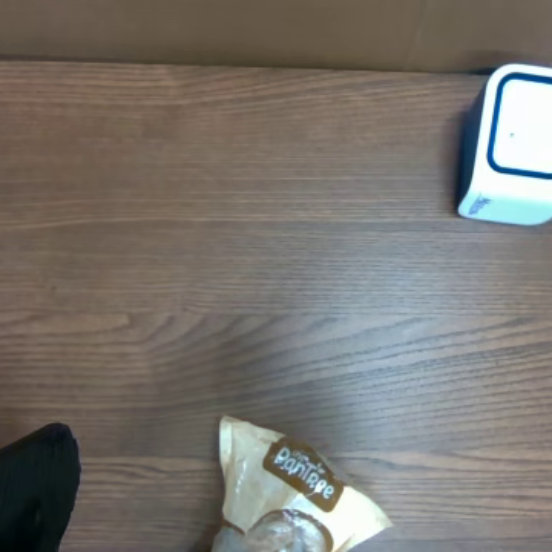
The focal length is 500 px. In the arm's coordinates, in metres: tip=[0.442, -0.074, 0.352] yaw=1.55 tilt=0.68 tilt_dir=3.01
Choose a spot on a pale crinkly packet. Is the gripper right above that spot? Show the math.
Pale crinkly packet: pixel (295, 511)
Spot straight below the gripper: (296, 403)
Error right in the picture ≈ 0.001 m
Error up in the picture ≈ -0.080 m
Picture right, in the arm's axes = (cos(yaw), sin(yaw)) = (cos(1.55), sin(1.55)) = (0.021, 1.000)
Picture up, in the arm's axes = (-sin(yaw), cos(yaw)) = (-1.000, 0.021)
Move = error right * picture right + error up * picture up = 0.001 * (0.021, 1.000) + (-0.080) * (-1.000, 0.021) = (0.080, -0.001) m
New position = tip + move = (0.442, -0.074) + (0.080, -0.001) = (0.522, -0.075) m
Length of the move = sqrt(0.080^2 + (-0.001)^2) = 0.080 m
Lined up (within 0.02 m)? 0.080 >= 0.02, so no
